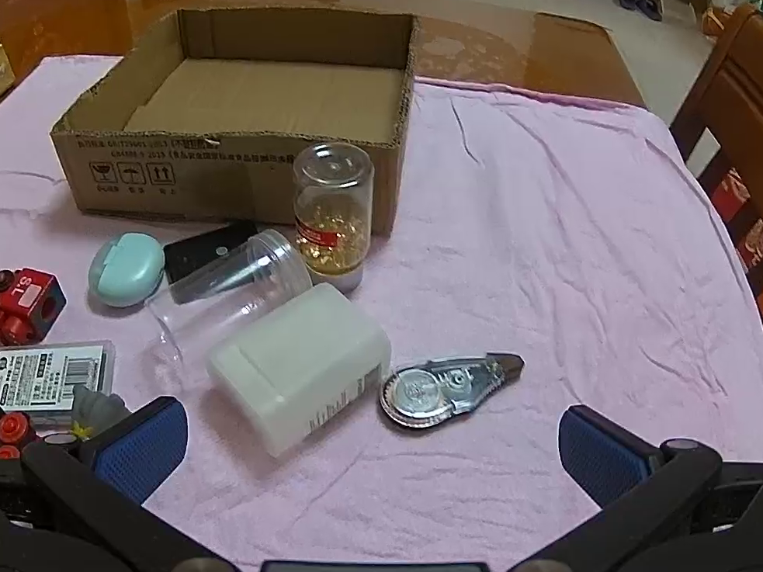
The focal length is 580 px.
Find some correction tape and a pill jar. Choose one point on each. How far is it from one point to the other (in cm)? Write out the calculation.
Correction tape: pixel (449, 381), depth ≈ 31.9 cm
Pill jar: pixel (331, 214), depth ≈ 32.2 cm
Gap in the image plane ≈ 11.5 cm
Depth gap = 32.2 − 31.9 = 0.3 cm
Distance = √(gap in the image plane² + depth gap²) = √(11.5² + 0.3²) = 11.5 cm
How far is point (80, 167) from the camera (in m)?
0.379
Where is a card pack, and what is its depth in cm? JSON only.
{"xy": [53, 369], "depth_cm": 30.7}
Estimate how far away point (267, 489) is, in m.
0.281
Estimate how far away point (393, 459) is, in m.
0.296
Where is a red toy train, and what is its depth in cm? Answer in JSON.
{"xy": [19, 315], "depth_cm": 31.5}
